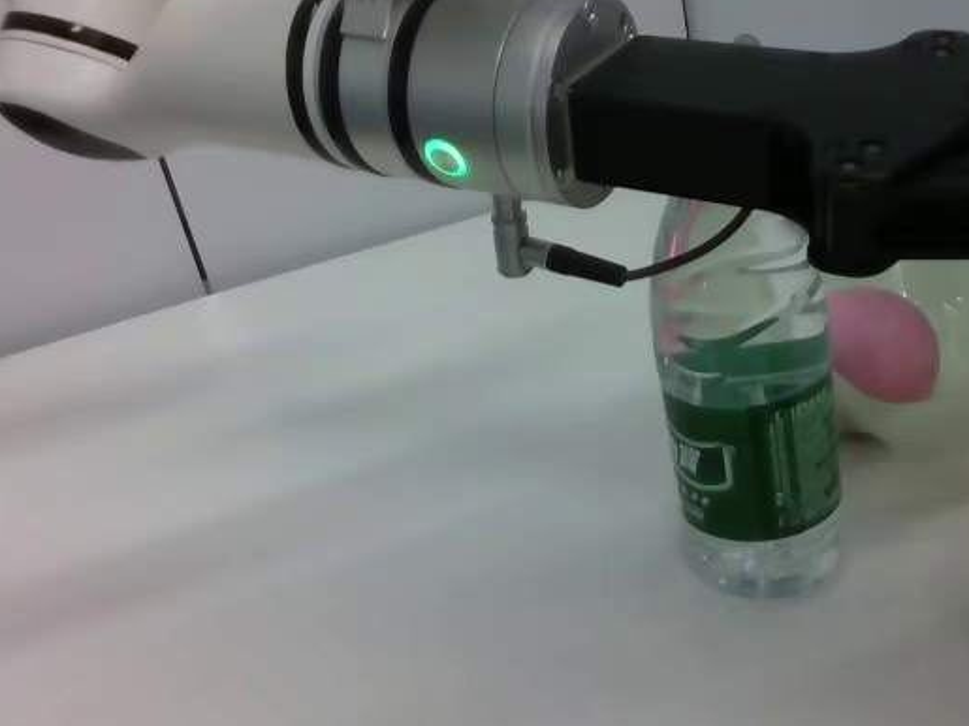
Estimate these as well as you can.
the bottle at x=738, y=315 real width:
56 millimetres
